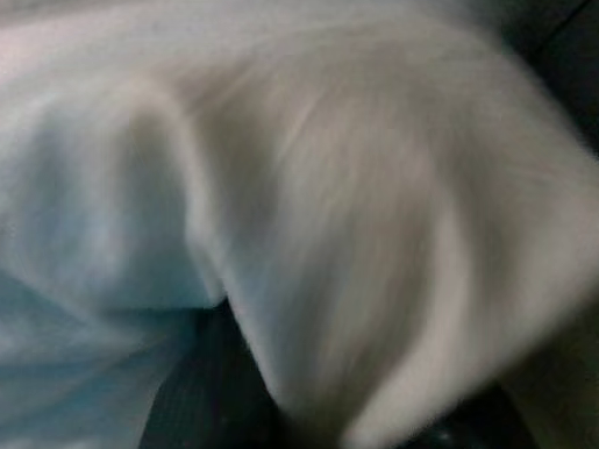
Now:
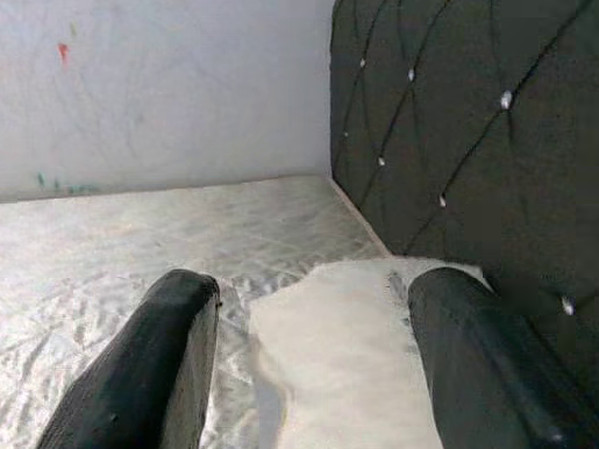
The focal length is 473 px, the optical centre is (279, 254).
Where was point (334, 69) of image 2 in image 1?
out of view
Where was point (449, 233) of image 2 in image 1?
out of view
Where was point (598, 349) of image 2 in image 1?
out of view
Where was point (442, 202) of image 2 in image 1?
out of view
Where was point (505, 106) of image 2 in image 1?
out of view
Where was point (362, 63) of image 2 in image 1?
out of view
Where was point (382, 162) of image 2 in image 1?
out of view
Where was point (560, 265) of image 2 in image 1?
out of view
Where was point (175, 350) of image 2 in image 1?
on the gripper
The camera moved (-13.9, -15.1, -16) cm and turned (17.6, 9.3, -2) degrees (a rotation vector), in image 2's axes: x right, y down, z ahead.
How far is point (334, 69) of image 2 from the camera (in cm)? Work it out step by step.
Same point in image 1: out of view, so can't triangulate
Estimated depth ≈ 122.0 cm
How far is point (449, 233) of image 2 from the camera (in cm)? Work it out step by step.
Same point in image 1: out of view, so can't triangulate
Estimated depth ≈ 70.8 cm
